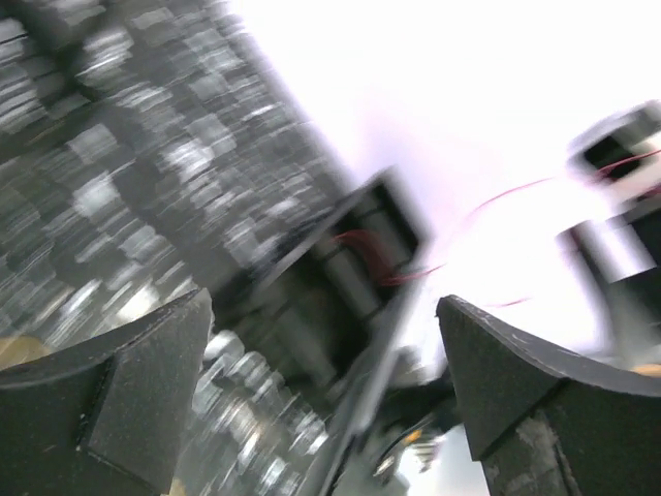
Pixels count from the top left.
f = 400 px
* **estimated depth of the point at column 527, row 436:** 3 inches.
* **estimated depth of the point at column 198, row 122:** 20 inches.
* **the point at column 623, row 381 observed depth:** 3 inches.
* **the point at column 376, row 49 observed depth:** 25 inches.
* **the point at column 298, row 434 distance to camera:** 18 inches.
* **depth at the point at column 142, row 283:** 15 inches.
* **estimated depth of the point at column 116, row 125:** 17 inches.
